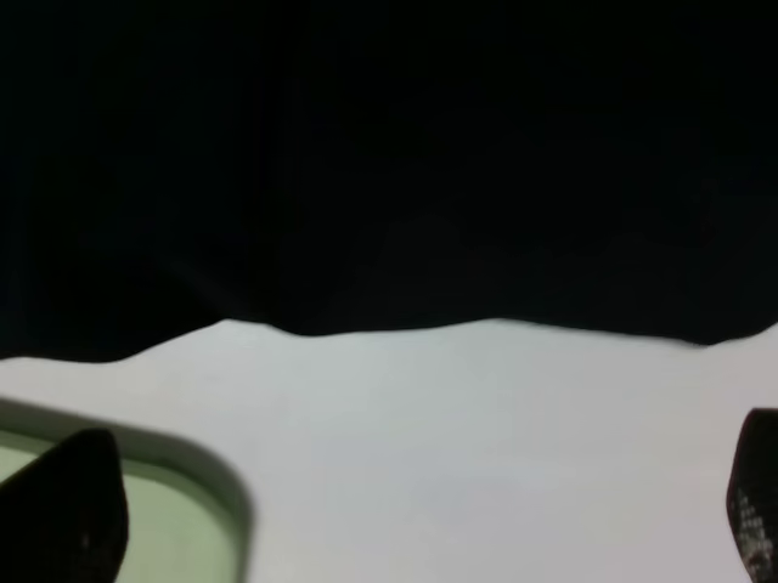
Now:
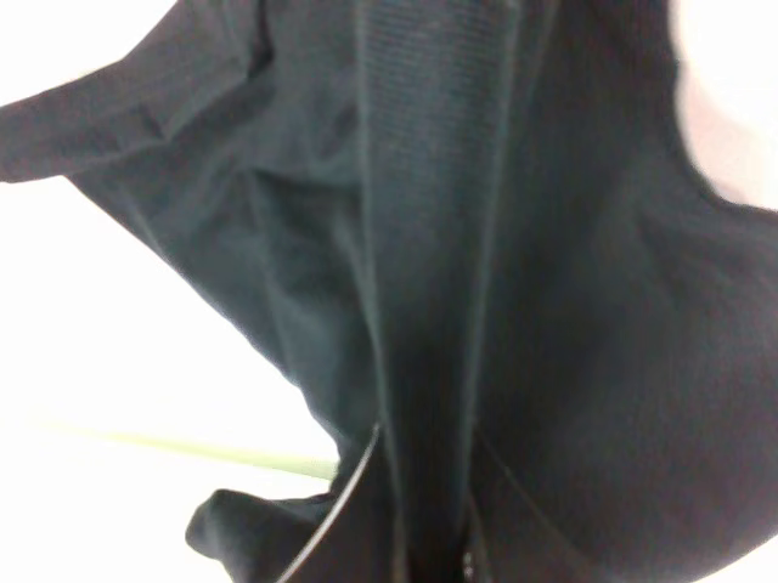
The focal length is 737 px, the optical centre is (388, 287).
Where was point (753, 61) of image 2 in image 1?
out of view
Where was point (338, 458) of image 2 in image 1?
out of view
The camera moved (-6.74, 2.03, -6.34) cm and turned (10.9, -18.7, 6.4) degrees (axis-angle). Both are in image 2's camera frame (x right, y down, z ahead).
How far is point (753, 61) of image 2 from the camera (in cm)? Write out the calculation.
Same point in image 1: out of view, so can't triangulate
Depth ≈ 25.7 cm
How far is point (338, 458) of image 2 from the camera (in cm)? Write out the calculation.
Same point in image 1: out of view, so can't triangulate
Depth ≈ 35.2 cm
